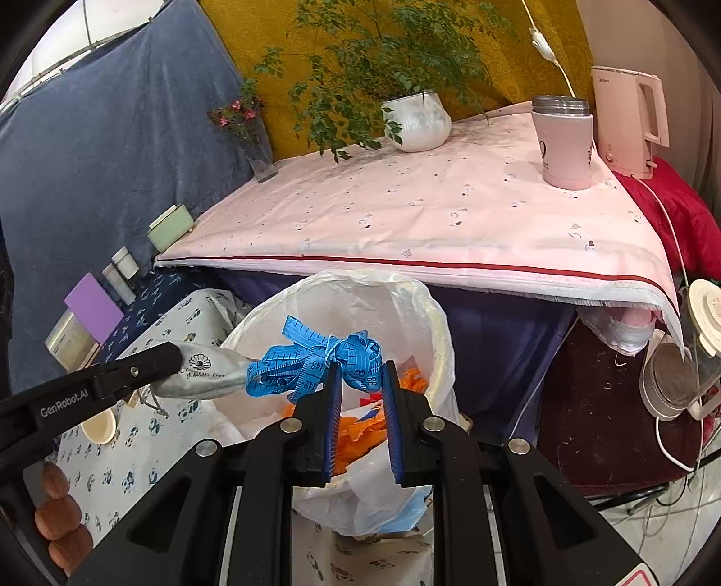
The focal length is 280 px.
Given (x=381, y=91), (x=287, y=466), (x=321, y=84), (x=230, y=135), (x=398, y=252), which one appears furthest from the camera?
(x=230, y=135)

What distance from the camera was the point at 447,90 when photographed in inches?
23.34

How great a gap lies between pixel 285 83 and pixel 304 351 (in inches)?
43.51

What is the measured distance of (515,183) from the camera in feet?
1.059

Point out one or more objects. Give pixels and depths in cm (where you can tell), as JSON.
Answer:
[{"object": "pink table", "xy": [428, 212], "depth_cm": 31.4}, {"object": "pink tumbler", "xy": [566, 144], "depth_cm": 23.8}, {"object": "kettle", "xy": [627, 117]}, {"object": "bunched blue tape measure", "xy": [316, 361], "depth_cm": 12.0}, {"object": "white plastic bag", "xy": [406, 298], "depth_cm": 27.2}, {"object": "potted plant", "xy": [417, 120], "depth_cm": 49.9}]

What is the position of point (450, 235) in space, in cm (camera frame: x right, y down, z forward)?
(8.7, -6.8, 26.4)

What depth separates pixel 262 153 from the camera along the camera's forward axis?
1015 millimetres

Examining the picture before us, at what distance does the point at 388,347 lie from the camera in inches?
14.69

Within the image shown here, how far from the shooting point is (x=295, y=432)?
0.073 meters

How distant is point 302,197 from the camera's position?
1.902 feet

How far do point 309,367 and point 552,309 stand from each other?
0.424m

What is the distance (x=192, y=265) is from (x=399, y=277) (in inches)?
23.60

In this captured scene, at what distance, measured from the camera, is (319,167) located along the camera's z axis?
2.522 feet

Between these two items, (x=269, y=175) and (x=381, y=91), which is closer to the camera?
(x=381, y=91)

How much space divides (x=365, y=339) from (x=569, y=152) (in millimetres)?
355

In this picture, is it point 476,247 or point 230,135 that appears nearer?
point 476,247

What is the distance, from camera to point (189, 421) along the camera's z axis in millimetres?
246

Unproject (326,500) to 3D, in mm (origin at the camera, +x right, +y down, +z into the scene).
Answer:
(-25, 134, 155)
